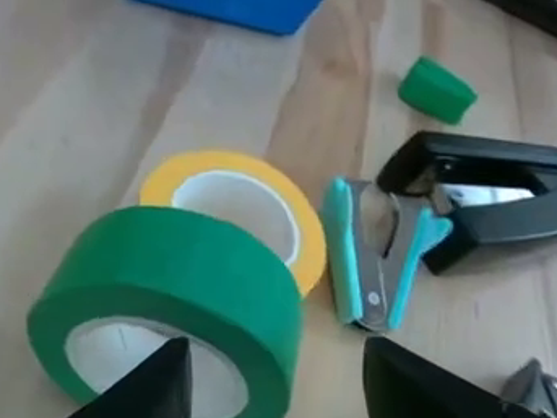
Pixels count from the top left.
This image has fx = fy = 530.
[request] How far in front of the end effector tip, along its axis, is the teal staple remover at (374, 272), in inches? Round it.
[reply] About 3 in.
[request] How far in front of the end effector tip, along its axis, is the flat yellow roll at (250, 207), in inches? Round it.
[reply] About 3 in.
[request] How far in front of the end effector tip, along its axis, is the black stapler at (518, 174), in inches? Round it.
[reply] About 5 in.
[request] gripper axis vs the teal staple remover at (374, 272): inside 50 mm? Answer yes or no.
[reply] yes
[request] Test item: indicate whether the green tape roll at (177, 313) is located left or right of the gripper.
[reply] The answer is left.
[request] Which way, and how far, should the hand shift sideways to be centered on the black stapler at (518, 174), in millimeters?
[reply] Approximately 112 mm right.
